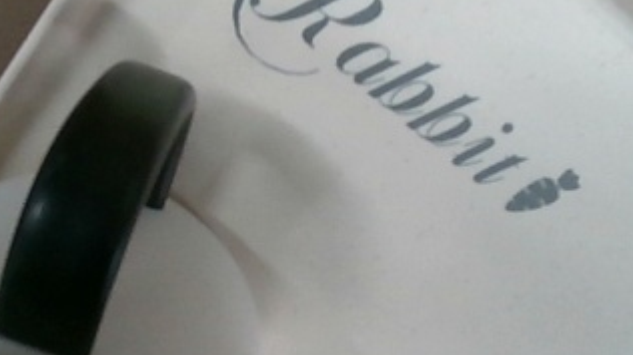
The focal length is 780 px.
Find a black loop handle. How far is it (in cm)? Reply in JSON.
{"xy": [111, 165], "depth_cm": 11.5}
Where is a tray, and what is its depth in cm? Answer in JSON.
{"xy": [581, 311], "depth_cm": 18.7}
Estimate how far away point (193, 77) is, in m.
0.170
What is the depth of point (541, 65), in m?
0.165
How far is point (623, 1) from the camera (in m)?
0.159
